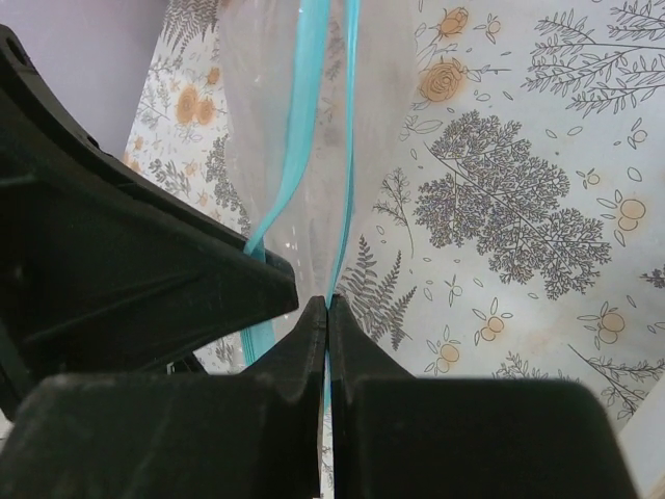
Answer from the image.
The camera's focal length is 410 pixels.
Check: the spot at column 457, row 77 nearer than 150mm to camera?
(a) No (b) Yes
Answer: (a) No
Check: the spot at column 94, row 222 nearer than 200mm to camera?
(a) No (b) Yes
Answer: (b) Yes
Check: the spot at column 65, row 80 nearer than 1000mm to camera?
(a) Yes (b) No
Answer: (a) Yes
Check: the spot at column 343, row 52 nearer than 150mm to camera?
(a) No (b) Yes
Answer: (a) No
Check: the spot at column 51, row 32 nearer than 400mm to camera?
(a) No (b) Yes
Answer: (a) No
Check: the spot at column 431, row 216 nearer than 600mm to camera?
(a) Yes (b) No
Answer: (a) Yes
